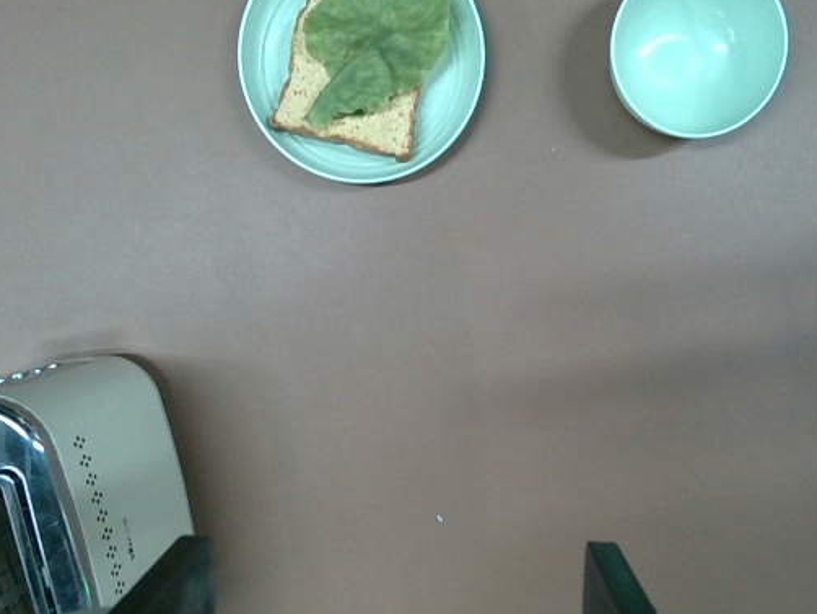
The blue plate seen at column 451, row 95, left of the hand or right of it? right
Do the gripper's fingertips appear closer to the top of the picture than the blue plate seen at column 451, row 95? no
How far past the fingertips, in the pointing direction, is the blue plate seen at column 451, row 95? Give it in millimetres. 377
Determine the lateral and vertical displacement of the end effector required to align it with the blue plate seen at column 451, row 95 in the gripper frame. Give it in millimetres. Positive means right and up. [20, 230]
